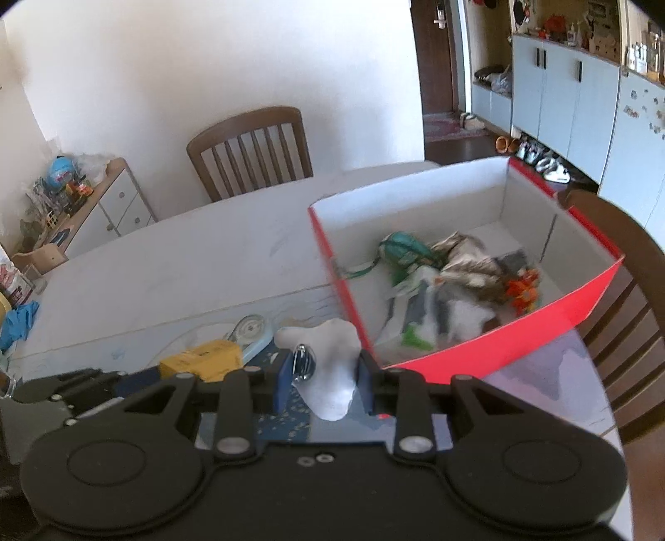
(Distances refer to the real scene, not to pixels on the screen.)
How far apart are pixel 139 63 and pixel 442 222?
47.09 inches

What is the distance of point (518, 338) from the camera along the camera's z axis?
0.716 feet

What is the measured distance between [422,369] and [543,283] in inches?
9.74

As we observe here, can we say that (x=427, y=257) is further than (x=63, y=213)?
No

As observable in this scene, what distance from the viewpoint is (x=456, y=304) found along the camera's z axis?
296 millimetres

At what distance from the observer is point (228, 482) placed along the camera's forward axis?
0.045 metres

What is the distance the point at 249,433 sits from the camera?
6.1 centimetres

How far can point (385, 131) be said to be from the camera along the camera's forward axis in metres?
1.192

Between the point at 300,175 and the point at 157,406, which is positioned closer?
the point at 157,406

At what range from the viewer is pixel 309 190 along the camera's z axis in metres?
0.559

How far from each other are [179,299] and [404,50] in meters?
1.186

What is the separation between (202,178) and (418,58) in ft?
7.763

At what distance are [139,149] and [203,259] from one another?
3.106 ft

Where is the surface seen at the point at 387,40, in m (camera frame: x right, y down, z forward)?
(0.234, -0.931, 0.895)

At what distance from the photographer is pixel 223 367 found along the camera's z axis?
0.743ft

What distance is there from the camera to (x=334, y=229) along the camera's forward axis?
356 millimetres

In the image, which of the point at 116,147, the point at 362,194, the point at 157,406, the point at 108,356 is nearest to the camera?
the point at 157,406

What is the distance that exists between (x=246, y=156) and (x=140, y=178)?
501mm

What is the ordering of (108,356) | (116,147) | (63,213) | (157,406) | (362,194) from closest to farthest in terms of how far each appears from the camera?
(157,406), (362,194), (108,356), (63,213), (116,147)

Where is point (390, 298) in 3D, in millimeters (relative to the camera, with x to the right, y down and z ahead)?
(76, 16, 359)

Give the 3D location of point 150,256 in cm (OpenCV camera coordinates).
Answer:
(-34.1, -5.6, 53.2)

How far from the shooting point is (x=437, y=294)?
0.287 m
